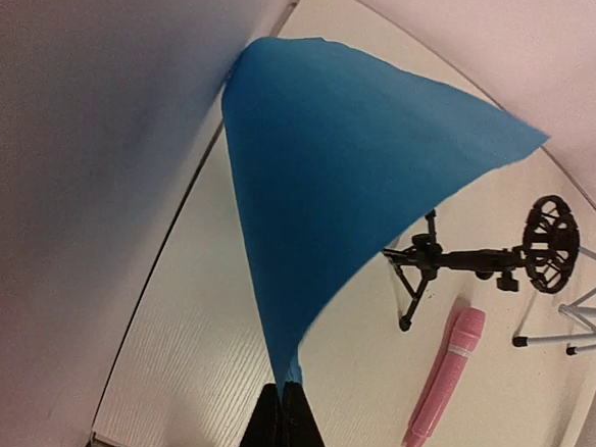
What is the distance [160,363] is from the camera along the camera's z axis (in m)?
0.35

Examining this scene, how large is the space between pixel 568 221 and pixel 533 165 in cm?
37.2

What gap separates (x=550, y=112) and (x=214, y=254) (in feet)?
2.09

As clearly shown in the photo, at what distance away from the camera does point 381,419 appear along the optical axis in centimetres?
42.6

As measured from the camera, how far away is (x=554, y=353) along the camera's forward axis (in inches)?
22.16

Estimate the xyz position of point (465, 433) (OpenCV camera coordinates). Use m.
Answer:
(0.290, 0.357, 0.473)

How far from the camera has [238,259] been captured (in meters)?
0.39

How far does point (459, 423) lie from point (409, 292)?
0.27m

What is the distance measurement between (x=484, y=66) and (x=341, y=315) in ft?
1.58

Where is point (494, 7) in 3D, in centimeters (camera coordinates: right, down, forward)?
(29.2, -31.3, 38.6)

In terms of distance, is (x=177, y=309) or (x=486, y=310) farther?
(x=486, y=310)

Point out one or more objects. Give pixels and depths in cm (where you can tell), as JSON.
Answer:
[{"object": "pink microphone", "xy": [446, 381], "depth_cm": 43.1}, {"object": "black tripod mic stand", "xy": [478, 258], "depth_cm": 28.7}, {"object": "tripod leg", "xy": [564, 339], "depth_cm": 52.4}, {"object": "blue sheet-music page", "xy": [355, 184]}]

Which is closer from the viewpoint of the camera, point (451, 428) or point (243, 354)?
point (243, 354)

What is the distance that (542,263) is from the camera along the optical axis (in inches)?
10.92

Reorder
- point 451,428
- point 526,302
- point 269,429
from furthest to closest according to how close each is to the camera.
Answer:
point 526,302
point 451,428
point 269,429

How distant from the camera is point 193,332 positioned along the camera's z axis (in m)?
0.36

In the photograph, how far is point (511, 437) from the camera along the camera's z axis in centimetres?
51.2

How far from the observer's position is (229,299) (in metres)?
0.38
